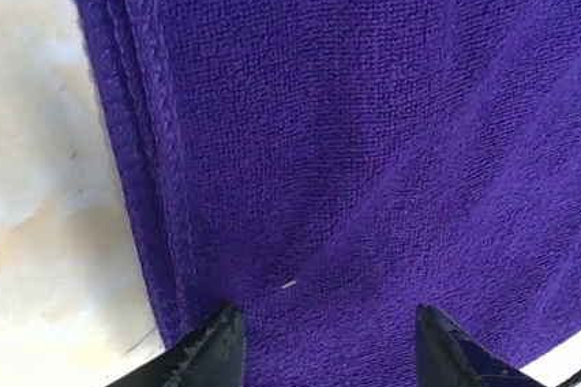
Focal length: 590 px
Input: Measure how far the purple towel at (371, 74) is from the gripper's fingertips. Report lengths in centimetres. Digits only.
Output: 6.1
